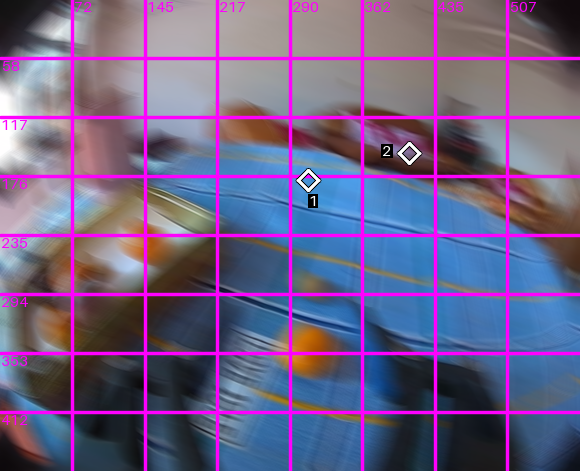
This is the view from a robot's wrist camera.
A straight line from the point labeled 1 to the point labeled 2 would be 244.1 centimetres long.
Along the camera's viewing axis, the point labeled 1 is 31.8 centimetres out.
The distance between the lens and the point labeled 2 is 211.5 centimetres.
